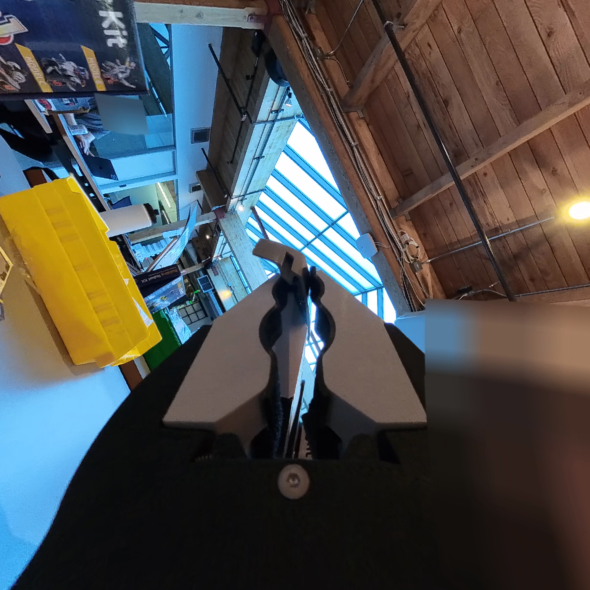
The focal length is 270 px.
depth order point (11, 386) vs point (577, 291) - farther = Point (577, 291)
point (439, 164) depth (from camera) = 2.5 metres
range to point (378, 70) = 2.5 metres
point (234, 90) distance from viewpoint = 4.9 metres
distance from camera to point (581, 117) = 1.6 metres
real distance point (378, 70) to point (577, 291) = 2.5 metres
